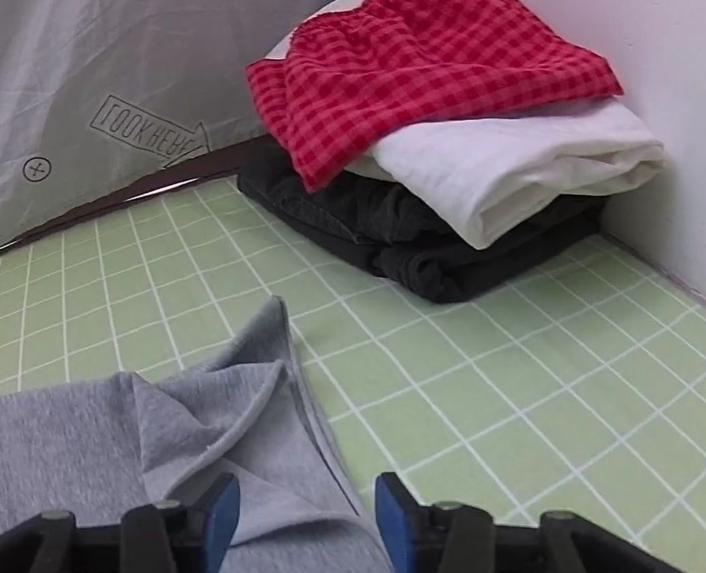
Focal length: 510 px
which farther the spot at 265,544 or the spot at 614,149: the spot at 614,149
farther of the spot at 0,240 and the spot at 39,364: the spot at 0,240
the spot at 624,159 distance from viewpoint: 30cm
sensor-to-spot at 613,427 distance: 24cm
the spot at 20,58 z-depth: 38cm
